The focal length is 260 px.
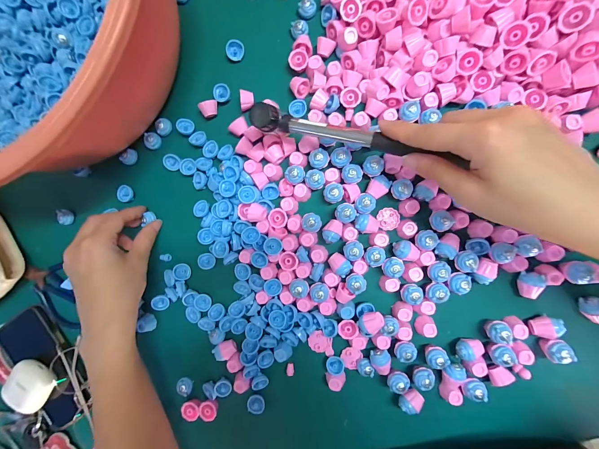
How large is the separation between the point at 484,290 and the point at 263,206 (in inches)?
9.49

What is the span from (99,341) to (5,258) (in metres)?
0.20

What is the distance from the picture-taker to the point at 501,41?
0.23 metres

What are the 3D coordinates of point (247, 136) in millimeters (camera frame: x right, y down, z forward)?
(-56, -96, 284)

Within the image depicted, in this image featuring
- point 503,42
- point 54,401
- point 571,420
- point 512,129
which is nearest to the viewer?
point 512,129

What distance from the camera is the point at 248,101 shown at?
0.28 metres

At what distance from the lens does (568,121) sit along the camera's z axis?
0.24m

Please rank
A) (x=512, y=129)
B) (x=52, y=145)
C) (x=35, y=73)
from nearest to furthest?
1. (x=512, y=129)
2. (x=52, y=145)
3. (x=35, y=73)

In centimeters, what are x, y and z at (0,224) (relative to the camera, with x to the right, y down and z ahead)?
(-38.7, 0.0, 33.7)

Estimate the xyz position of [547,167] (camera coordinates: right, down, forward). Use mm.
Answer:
(146, -34, 154)

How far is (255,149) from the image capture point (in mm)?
278

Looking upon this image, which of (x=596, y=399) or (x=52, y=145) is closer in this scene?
(x=52, y=145)

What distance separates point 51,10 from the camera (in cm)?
27.3

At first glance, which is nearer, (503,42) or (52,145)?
(52,145)

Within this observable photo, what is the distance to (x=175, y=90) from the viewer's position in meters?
0.30

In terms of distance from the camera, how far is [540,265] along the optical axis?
25.5cm

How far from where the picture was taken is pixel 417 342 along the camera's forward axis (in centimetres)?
27.7

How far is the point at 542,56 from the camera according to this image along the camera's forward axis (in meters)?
0.23

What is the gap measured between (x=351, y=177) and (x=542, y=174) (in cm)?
14.1

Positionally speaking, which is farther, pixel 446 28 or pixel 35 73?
pixel 35 73

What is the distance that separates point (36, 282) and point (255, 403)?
31.0cm

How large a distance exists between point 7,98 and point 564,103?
0.59 meters

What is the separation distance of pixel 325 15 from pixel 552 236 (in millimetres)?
283
